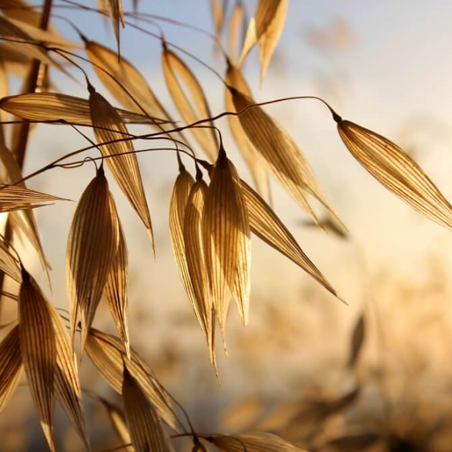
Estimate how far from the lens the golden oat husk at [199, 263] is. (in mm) 115
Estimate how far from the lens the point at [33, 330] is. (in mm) 111
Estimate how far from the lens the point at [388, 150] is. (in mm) 115
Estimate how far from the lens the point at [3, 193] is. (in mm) 113
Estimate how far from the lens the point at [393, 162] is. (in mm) 115
